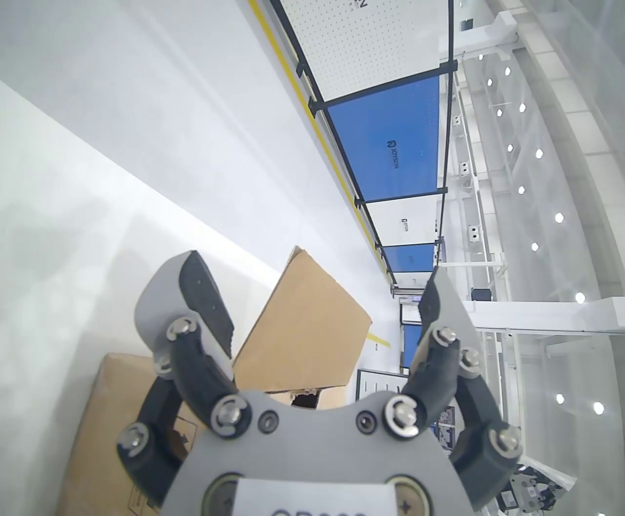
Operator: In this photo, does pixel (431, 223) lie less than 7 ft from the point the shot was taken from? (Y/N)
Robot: N.
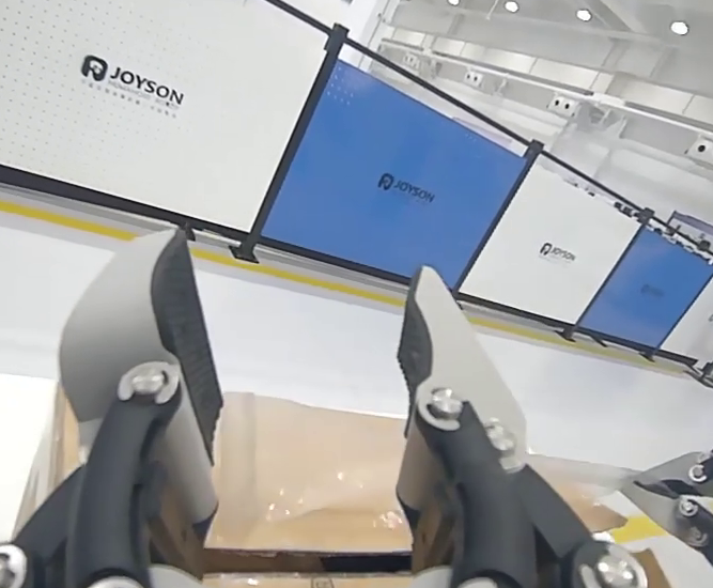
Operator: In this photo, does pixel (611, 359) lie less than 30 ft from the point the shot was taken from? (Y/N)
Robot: Y.
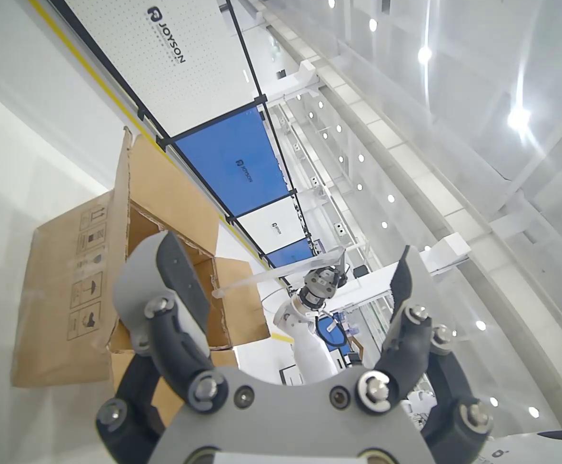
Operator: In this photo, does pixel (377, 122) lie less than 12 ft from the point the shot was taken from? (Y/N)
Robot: N.
